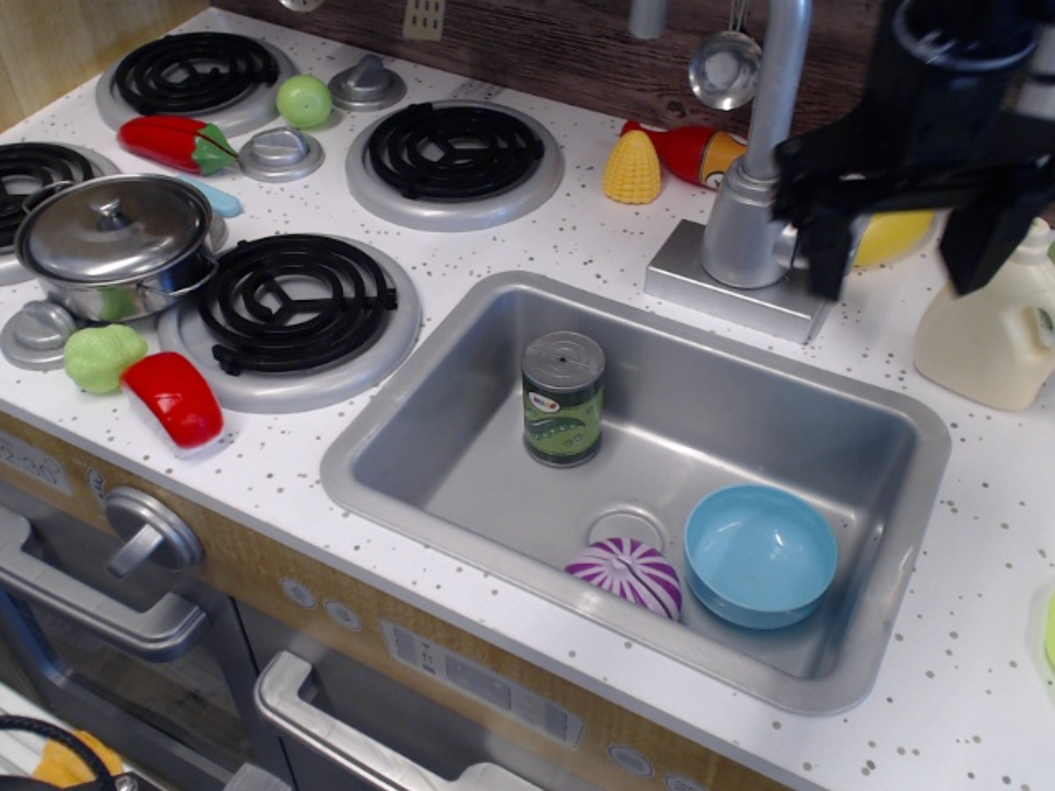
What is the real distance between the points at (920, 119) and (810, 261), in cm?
6.4
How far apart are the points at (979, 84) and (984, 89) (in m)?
0.003
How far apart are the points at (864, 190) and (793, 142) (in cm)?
3.2
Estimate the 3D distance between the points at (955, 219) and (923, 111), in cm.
8.2
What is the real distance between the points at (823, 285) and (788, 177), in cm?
4.9
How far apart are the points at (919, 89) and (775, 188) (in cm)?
6.0
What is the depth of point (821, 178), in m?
0.34
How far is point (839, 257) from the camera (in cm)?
35.7
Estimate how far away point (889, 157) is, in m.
0.33
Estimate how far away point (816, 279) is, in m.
0.37
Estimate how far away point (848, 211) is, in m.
0.34
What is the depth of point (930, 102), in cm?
30.7
